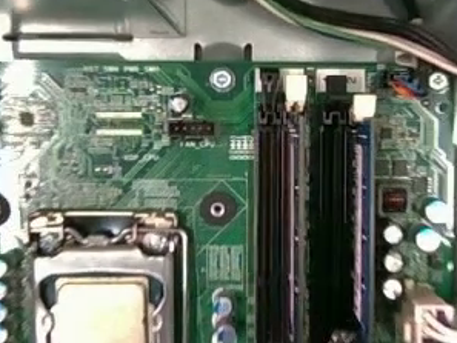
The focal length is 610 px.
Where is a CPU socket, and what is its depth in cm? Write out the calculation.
Location: (103, 263)
Opposite edges: (36, 309), (174, 309)
Span in the image = 174 - 36 = 138 px
Actual span ~ 4.5 cm
Depth = focal length * actual span / span in the image = 610 * 4.5 / 138 = 19.9 cm
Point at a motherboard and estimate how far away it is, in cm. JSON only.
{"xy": [37, 251], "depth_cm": 20.1}
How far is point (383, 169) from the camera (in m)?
0.205
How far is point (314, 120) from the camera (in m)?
0.201
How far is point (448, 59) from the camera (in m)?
0.197
